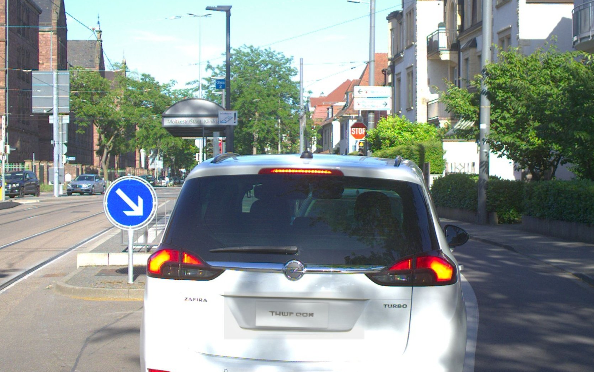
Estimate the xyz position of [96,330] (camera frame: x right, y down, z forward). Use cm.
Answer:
(-193, 138, 1178)

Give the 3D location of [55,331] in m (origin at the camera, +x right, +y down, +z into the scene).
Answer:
(-2.30, 1.38, 11.63)

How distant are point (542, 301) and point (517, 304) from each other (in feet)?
1.75

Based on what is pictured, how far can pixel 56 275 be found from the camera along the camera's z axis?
17.8m

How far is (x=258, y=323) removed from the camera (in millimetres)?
6358

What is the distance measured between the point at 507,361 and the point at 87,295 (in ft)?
19.7

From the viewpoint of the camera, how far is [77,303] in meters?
14.6

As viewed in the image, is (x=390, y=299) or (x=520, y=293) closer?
(x=390, y=299)

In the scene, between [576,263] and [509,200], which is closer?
[576,263]

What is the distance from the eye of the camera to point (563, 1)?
49.7 metres

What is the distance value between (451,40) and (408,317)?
192 ft

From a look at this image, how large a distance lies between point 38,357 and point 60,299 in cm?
453

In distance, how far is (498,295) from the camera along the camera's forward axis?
1578cm

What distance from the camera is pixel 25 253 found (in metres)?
22.7

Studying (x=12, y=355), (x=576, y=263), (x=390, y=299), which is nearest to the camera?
(x=390, y=299)

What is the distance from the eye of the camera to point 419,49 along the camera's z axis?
70159 mm

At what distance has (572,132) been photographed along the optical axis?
30502mm

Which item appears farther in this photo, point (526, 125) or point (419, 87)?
point (419, 87)

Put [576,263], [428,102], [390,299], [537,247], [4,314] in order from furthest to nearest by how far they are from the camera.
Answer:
[428,102], [537,247], [576,263], [4,314], [390,299]

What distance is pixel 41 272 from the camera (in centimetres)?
1856

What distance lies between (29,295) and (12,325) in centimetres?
281

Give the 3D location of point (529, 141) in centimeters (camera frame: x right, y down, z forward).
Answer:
(650, -123, 3435)

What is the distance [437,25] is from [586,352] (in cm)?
5697
